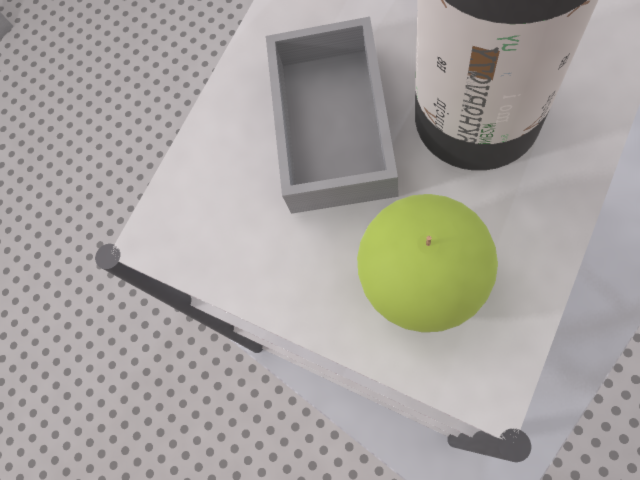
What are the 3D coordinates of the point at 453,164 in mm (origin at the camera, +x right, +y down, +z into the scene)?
(92, -52, 411)

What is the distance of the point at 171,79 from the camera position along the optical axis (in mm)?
2019

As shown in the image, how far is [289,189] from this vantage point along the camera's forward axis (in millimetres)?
388

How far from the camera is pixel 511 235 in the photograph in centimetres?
39.3

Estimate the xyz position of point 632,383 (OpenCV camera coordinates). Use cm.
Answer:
(80.1, 36.8, 153.5)

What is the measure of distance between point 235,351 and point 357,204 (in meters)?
1.357

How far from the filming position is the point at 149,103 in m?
2.001

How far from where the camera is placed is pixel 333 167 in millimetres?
422

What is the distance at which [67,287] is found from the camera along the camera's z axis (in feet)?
6.014

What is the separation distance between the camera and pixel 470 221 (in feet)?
1.087

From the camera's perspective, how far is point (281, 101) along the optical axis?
1.348 ft

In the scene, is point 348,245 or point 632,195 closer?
point 348,245

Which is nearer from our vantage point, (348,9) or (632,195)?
(348,9)

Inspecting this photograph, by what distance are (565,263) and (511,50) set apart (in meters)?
0.160

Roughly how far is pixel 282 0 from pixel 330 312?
0.255 metres

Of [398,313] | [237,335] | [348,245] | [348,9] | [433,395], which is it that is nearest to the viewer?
[398,313]

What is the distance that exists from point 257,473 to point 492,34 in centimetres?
151.9

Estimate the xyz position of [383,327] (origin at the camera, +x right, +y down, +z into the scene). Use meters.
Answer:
(0.041, 0.056, 0.386)

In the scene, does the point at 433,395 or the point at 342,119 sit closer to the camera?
the point at 433,395

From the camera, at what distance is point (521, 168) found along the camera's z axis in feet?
1.333

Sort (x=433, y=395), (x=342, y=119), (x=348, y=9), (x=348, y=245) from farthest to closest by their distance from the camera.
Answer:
(x=348, y=9) > (x=342, y=119) > (x=348, y=245) > (x=433, y=395)

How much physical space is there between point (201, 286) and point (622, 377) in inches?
57.40

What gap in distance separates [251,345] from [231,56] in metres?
0.439
